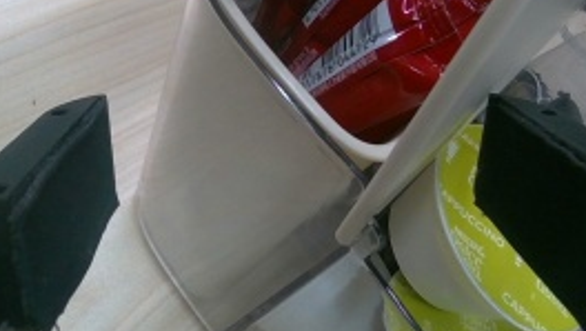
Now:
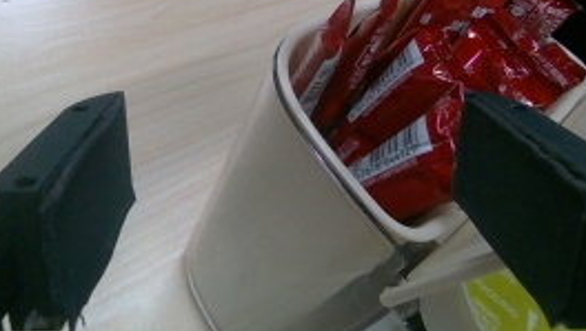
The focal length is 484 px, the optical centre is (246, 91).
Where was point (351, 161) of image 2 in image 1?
[308, 73]
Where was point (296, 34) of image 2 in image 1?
out of view
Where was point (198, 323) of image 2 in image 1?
[152, 267]
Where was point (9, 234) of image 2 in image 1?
on the gripper
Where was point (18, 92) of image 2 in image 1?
out of view
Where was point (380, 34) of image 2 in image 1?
out of view
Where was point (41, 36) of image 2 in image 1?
out of view
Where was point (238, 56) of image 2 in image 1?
out of view
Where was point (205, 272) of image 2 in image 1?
[154, 212]
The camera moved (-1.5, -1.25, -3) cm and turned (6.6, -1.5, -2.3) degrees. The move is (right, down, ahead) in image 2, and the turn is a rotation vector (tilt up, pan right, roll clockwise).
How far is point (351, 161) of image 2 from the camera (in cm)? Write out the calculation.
Match in image 1: (308, 73)
Lens distortion: small
With the camera's turn undone = (308, 73) rotated by (-6.6, 1.5, 2.3) degrees = (321, 132)
Shift in x = 321 − 351 = -30 px
Pixels from centre = 321 − 246 = 75 px
Depth = (focal length × move right − pixels from centre × move ahead) / shift = (484 × (-1.5) − 75 × (-3)) / (-30) = (-726 − (-225)) / (-30) = -501 / (-30) = 16.7 cm
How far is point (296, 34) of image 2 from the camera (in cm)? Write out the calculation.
Match in image 1: out of view, so can't triangulate
Depth ≈ 15.8 cm
